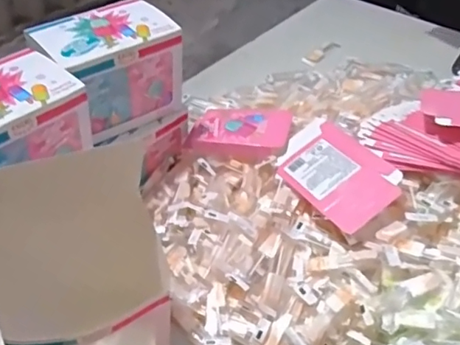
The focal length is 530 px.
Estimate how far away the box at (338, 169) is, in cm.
66.2
